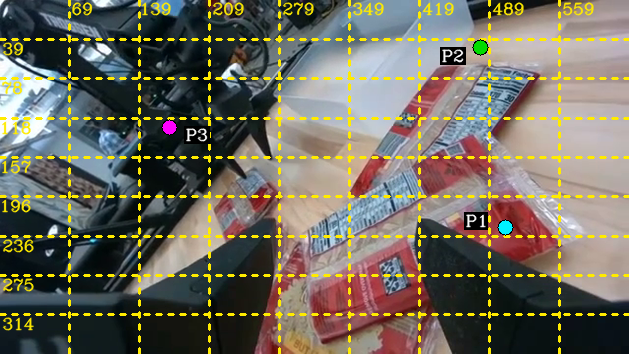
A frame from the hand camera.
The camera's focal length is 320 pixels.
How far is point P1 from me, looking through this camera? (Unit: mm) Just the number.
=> 191
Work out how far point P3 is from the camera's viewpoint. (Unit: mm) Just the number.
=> 648
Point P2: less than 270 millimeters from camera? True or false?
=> False
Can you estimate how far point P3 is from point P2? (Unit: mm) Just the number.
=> 569
